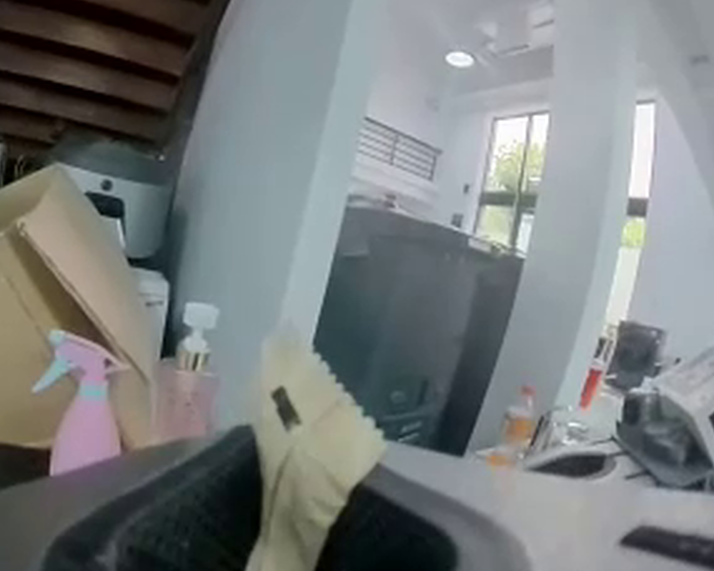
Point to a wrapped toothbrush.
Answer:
(296, 454)

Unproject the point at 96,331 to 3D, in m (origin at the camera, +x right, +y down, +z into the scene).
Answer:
(-0.303, 0.061, 0.378)

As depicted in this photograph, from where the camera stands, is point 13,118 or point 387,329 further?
point 13,118

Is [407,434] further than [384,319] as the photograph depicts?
Yes

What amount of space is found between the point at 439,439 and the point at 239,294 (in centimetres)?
86.2

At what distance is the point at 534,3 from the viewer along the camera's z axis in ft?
5.17

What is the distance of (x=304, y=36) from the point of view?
3.081 ft

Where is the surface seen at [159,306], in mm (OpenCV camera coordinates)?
(-597, 74, 1044)

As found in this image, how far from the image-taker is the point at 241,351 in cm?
95.3

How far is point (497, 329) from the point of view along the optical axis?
4.549 ft

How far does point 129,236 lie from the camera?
1277 millimetres

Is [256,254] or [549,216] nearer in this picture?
[256,254]

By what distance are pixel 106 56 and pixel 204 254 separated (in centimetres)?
141.0

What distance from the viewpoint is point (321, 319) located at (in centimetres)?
104.4

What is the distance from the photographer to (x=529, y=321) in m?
1.27

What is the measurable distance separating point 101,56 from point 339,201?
1.99m

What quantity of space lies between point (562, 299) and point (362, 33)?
3.226ft

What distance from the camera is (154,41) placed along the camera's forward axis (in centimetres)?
162.7
